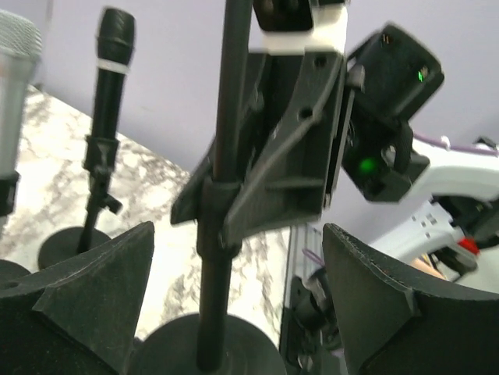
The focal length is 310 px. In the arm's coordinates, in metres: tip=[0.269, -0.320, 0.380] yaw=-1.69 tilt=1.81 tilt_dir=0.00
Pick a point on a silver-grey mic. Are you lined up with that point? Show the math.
Silver-grey mic: at (14, 70)
Going straight down, the gripper lands at: (238, 230)
Error right in the picture ≈ -0.205 m
Error up in the picture ≈ 0.184 m
Picture right, in the arm's axes = (cos(yaw), sin(yaw)) = (cos(-1.69), sin(-1.69)) = (-0.119, -0.993)
Picture up, in the arm's axes = (-sin(yaw), cos(yaw)) = (0.993, -0.119)
Move = error right * picture right + error up * picture up = -0.205 * (-0.119, -0.993) + 0.184 * (0.993, -0.119) = (0.207, 0.182) m
New position = tip + move = (0.269, -0.320) + (0.207, 0.182) = (0.476, -0.138) m
Distance to move = sqrt(0.207^2 + 0.182^2) = 0.276 m
Lined up (within 0.02 m)? 0.276 >= 0.02, so no
